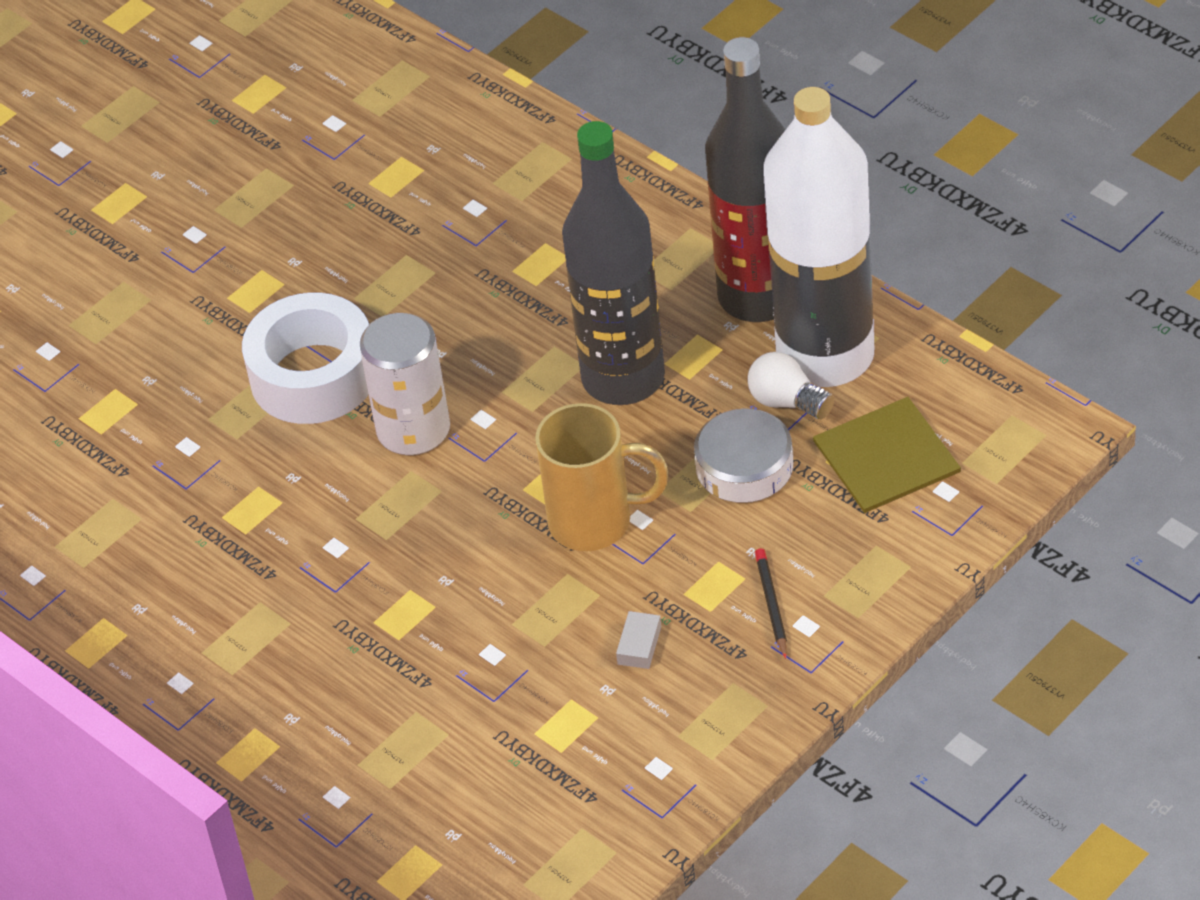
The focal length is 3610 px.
[request] Roughly how far is the point at (x=637, y=265) from the point at (x=409, y=434) in the actual scene?
[reply] 26 centimeters
[request] What's the depth to the can at (x=405, y=383)?
[reply] 313 centimeters
[request] How far back from the lens is the block at (x=638, y=640)?
[reply] 303 centimeters
[request] Estimate the real-world distance between the can at (x=405, y=383) and the block at (x=638, y=640).
[reply] 31 centimeters
[request] Next: the point at (x=409, y=434) or the point at (x=1132, y=860), which is closer to the camera?
[reply] the point at (x=409, y=434)
[request] please estimate depth for the pencil at (x=771, y=599)
[reply] 305 centimeters
[request] Farther one, the bottle at (x=611, y=280) or the point at (x=1096, y=586)?
[reply] the point at (x=1096, y=586)
